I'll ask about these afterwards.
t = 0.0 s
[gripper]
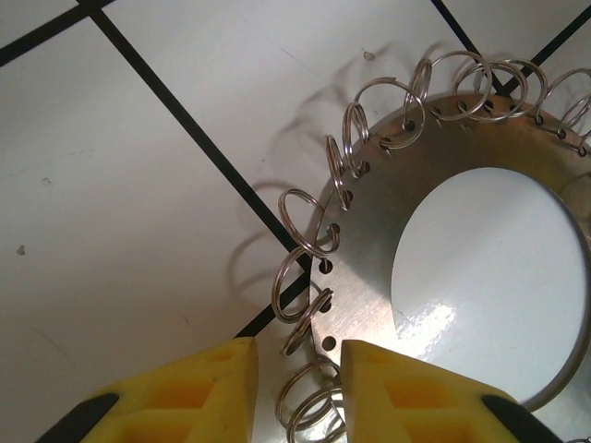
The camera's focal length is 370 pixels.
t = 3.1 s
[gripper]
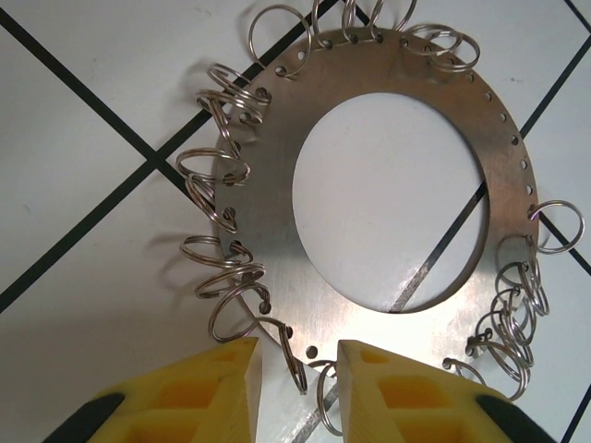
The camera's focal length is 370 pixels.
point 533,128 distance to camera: 7 inches
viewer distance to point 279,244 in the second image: 5 inches
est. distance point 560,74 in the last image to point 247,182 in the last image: 6 inches
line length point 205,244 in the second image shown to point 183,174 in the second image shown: 1 inch
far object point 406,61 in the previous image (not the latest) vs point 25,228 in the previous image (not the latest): point 406,61 in the previous image (not the latest)
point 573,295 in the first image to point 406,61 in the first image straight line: 4 inches
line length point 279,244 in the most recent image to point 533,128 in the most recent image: 5 inches
